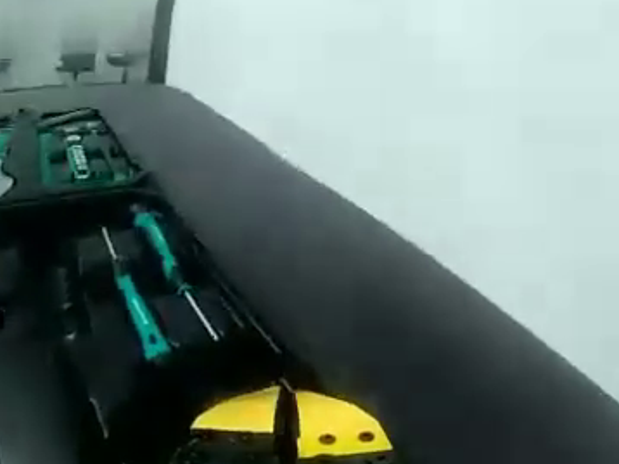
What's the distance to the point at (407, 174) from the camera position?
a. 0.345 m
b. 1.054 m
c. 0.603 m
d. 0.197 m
a
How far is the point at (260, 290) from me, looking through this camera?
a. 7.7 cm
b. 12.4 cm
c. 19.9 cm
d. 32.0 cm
c
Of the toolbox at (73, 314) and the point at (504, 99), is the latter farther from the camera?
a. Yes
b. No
a
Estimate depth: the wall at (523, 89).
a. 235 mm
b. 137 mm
a
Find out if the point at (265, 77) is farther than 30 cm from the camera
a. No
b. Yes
b
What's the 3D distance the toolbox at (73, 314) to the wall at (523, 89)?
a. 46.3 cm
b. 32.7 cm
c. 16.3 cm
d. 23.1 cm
b
